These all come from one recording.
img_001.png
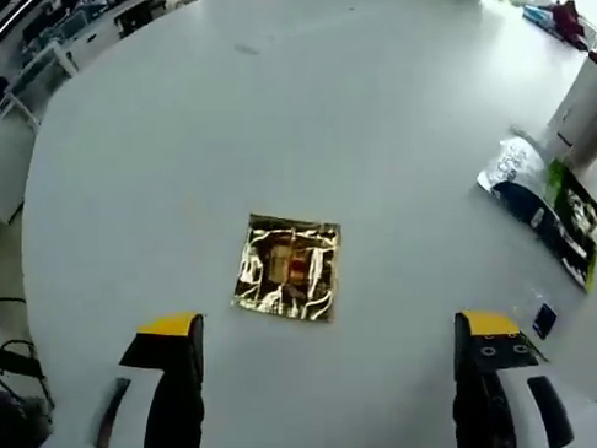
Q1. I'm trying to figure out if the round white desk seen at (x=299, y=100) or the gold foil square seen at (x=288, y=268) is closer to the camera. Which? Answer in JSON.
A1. {"value": "gold foil square"}

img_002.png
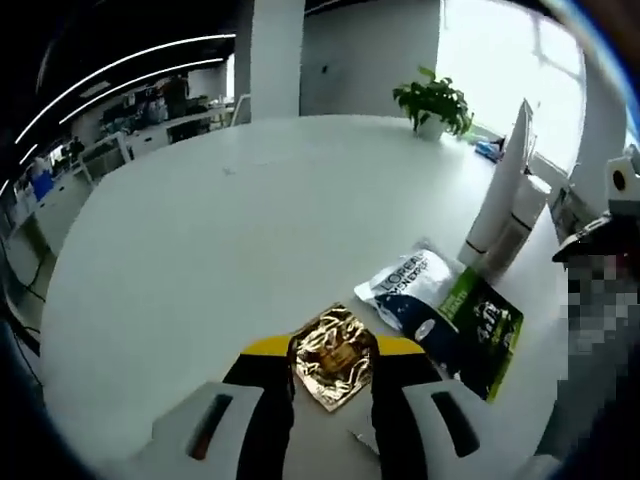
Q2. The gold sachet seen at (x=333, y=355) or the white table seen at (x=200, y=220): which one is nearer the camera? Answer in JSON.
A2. {"value": "gold sachet"}

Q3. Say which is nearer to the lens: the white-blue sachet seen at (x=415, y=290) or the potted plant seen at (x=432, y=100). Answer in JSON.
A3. {"value": "white-blue sachet"}

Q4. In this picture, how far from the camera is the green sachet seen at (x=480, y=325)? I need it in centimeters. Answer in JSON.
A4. {"value_cm": 13.9}

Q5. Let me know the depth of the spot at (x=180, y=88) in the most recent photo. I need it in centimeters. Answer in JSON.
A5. {"value_cm": 211.9}

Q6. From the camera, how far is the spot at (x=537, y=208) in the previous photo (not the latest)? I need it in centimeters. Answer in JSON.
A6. {"value_cm": 15.1}

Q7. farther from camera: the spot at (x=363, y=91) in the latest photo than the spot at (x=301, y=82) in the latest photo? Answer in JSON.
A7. {"value": false}

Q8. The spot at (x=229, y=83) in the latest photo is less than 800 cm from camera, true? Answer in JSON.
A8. {"value": true}

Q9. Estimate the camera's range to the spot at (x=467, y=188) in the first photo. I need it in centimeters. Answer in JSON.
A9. {"value_cm": 17.3}

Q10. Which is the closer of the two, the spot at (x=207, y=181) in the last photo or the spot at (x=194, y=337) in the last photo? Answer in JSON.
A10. {"value": "spot at (x=194, y=337) in the last photo"}

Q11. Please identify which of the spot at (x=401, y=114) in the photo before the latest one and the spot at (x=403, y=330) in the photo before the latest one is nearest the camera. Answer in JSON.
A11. {"value": "spot at (x=403, y=330) in the photo before the latest one"}

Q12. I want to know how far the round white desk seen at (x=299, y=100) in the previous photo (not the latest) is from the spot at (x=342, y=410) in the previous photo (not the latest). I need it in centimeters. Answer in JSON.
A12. {"value_cm": 26.2}

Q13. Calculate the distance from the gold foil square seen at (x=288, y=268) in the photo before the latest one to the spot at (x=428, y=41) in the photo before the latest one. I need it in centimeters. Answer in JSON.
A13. {"value_cm": 39.0}

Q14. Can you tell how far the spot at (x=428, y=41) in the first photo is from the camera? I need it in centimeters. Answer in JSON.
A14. {"value_cm": 29.0}

